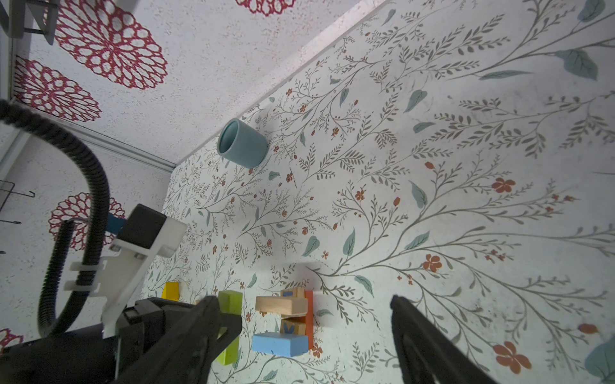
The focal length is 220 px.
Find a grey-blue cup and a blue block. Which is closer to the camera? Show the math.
Grey-blue cup: pixel (242, 144), depth: about 40.3 cm
Blue block: pixel (280, 344), depth: about 22.0 cm
Comparison: 22.0 < 40.3
Answer: blue block
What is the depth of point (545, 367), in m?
0.149
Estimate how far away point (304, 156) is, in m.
0.372
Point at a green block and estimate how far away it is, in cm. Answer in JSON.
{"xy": [229, 298], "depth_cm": 22.7}
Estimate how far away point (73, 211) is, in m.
0.640
